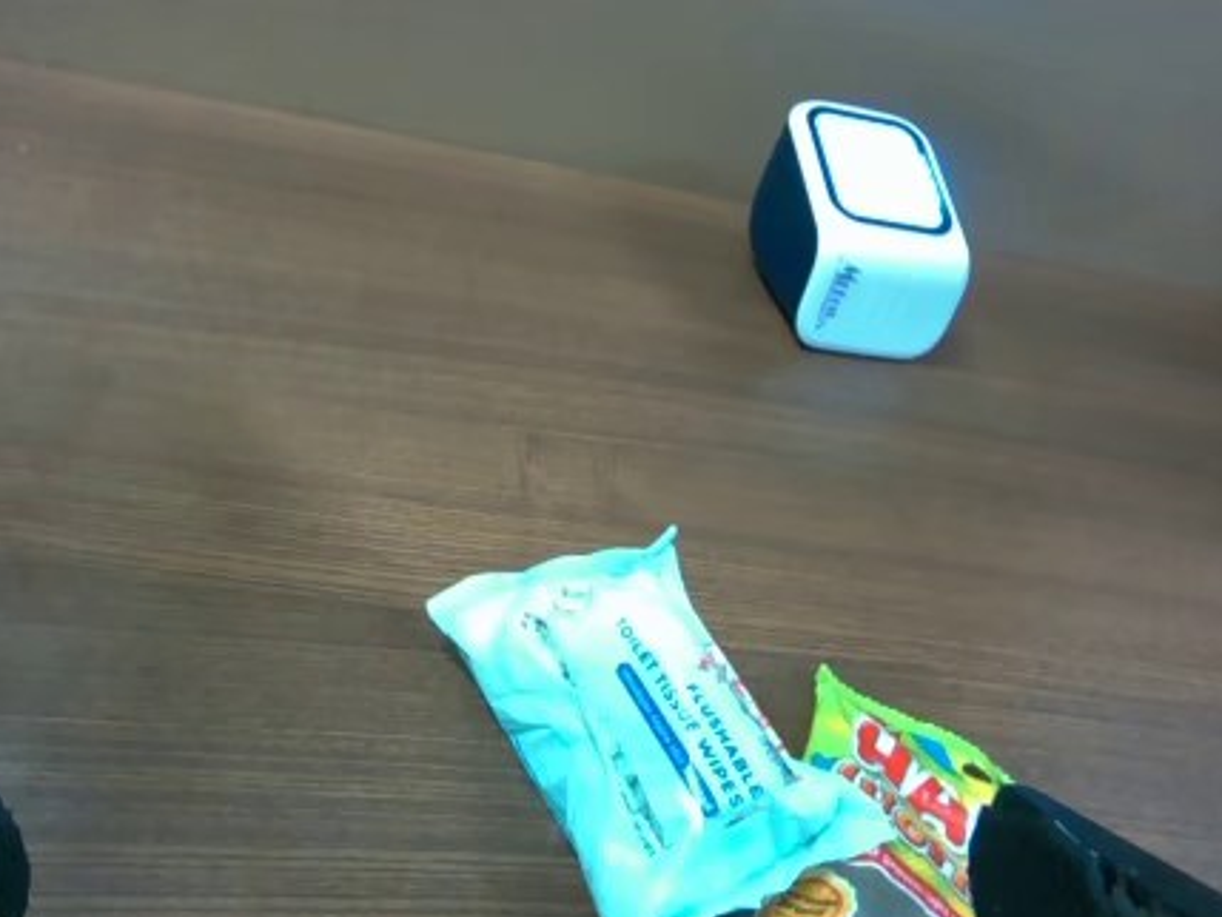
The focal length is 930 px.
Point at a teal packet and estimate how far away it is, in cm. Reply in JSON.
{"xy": [702, 815], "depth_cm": 22.0}
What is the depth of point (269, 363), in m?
0.381
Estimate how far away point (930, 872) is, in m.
0.235
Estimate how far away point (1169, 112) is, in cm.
58.0
